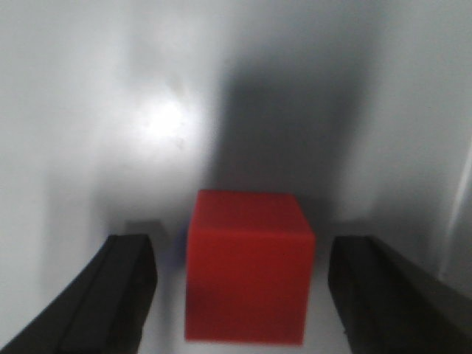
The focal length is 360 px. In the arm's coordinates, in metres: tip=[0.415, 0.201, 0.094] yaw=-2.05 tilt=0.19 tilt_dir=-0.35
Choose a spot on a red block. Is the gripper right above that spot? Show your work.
Red block: pixel (251, 246)
Spot straight below the gripper: (236, 255)
Gap right in the image ~ 0.004 m
Gap up in the image ~ 0.011 m
Image right, in the arm's axes = (cos(yaw), sin(yaw)) = (cos(-2.05), sin(-2.05)) = (-0.461, -0.887)
Image up, in the arm's axes = (-sin(yaw), cos(yaw)) = (0.887, -0.461)
Move = gap right * image right + gap up * image up = 0.004 * (-0.461, -0.887) + 0.011 * (0.887, -0.461) = (0.008, -0.009) m
Goal = tip + move = (0.415, 0.201) + (0.008, -0.009) = (0.423, 0.192) m
Length of the move = sqrt(0.008**2 + (-0.009)**2) = 0.012 m
Lined up (within 0.02 m)? 0.012 < 0.02, so yes
